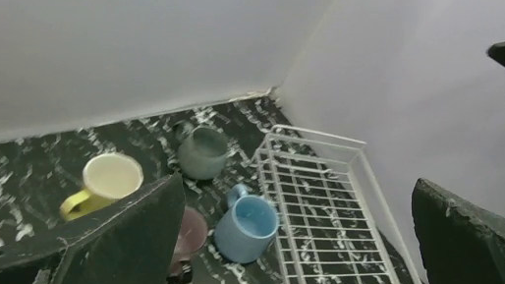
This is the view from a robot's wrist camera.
check: width of the light blue mug at 234,230 < 20 cm? True or false?
Answer:
true
Of the dish rack at 341,281 and the light blue mug at 234,230, which lies nearer to the camera?
Answer:
light blue mug
Distance of the light blue mug at 234,230 relative to the dish rack at 341,281 in cm? Number only.
Answer:
27.3
